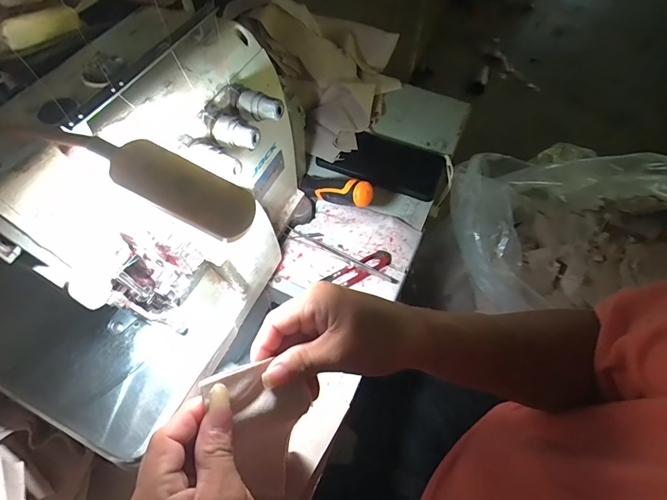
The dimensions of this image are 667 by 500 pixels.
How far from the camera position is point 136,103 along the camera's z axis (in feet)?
0.787

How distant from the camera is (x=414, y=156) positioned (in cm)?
53.7

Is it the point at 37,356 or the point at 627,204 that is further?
the point at 627,204

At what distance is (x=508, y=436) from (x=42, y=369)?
38.2 centimetres

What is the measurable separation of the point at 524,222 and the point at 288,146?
393mm

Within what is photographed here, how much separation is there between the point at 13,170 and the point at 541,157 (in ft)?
2.224

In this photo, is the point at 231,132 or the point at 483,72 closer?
the point at 231,132

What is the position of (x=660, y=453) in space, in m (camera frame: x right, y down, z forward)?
(0.174, 0.108, 0.201)

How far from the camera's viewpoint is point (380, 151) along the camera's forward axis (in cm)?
55.0

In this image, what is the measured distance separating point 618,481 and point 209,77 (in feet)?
1.199

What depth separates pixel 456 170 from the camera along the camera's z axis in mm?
533

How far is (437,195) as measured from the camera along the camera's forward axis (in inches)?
20.96

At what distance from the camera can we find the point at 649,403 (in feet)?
0.734

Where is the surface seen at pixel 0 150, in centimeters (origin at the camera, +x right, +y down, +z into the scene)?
(-17.8, -5.3, 19.9)

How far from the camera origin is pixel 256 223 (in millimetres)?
350

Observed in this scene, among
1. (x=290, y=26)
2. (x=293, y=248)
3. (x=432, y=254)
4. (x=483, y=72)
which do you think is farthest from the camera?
(x=483, y=72)

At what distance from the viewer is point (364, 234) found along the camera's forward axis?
44.9 centimetres

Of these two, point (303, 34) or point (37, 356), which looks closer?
point (37, 356)

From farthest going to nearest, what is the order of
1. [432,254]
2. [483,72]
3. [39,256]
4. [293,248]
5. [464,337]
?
1. [483,72]
2. [432,254]
3. [293,248]
4. [464,337]
5. [39,256]

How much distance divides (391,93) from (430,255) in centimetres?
26.1

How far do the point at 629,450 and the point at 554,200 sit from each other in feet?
1.200

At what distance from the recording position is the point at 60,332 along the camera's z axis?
11.01 inches

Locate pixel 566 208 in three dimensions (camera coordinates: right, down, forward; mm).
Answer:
(314, -56, 506)
